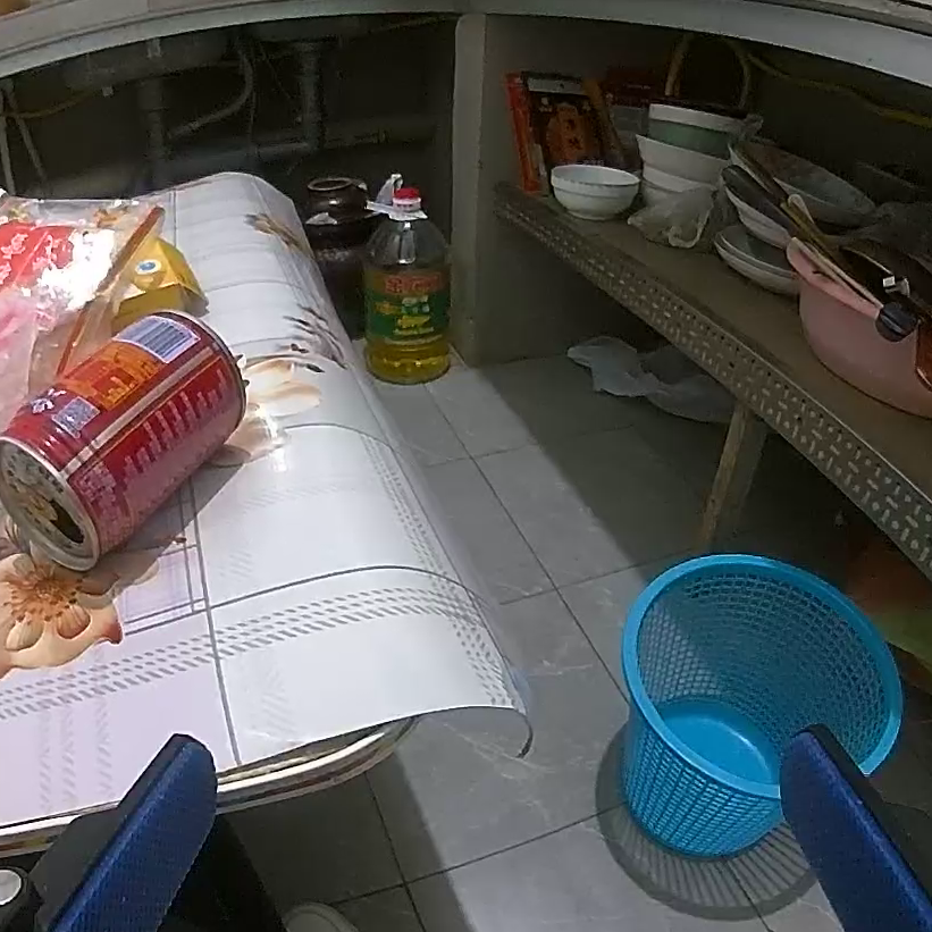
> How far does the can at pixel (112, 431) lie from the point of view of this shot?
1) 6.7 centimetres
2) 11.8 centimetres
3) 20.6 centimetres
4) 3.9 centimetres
3
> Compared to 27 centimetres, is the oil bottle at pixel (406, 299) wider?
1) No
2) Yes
1
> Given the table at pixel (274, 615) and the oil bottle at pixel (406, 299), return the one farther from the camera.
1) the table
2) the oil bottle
2
